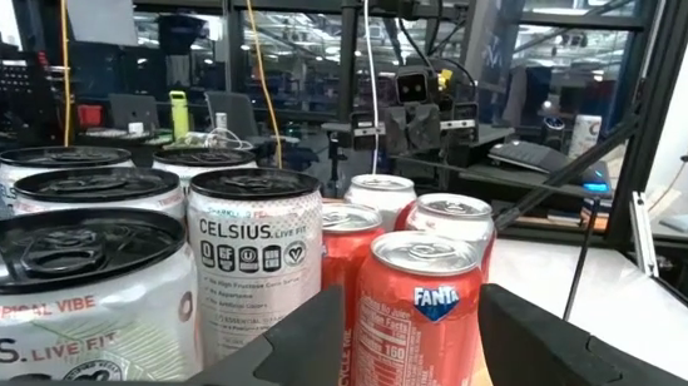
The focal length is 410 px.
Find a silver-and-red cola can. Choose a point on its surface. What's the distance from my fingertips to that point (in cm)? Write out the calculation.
Where the fingertips would meet: pixel (409, 300), depth ≈ 11.0 cm
Silver-and-red cola can: pixel (453, 214), depth ≈ 27.2 cm
Forward = object depth − fingertip depth = 27.2 − 11.0 = 16.2 cm
Right of the fingertips ≈ 4.4 cm
Down from the fingertips ≈ -2.9 cm
Distance = √(forward² + right² + down²) = √(16.2² + 4.4² + (-2.9)²) = 17.0 cm
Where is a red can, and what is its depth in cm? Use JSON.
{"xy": [420, 280], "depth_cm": 18.1}
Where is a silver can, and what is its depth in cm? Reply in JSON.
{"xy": [252, 206], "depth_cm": 15.4}
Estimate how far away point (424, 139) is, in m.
0.549
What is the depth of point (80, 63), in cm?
311.1
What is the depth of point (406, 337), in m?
0.183
